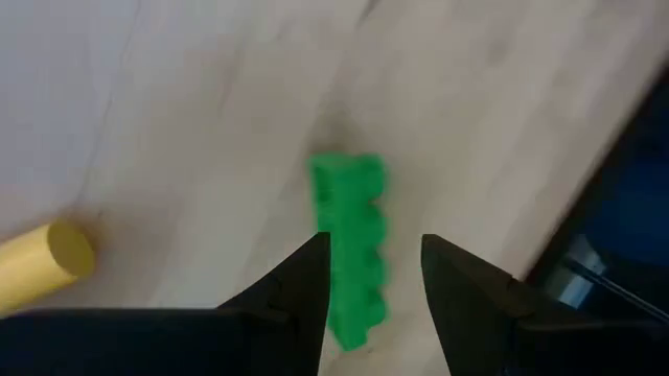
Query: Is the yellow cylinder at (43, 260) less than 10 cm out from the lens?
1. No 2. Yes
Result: 1
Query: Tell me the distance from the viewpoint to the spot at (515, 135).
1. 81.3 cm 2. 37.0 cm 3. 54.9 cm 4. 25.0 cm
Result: 4
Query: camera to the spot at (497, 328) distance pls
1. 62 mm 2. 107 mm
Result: 1
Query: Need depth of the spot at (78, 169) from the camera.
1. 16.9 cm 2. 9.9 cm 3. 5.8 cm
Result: 1
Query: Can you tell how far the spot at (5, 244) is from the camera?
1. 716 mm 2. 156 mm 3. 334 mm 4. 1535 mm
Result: 2
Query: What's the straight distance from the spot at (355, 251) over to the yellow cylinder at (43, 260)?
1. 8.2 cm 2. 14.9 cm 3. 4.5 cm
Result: 2
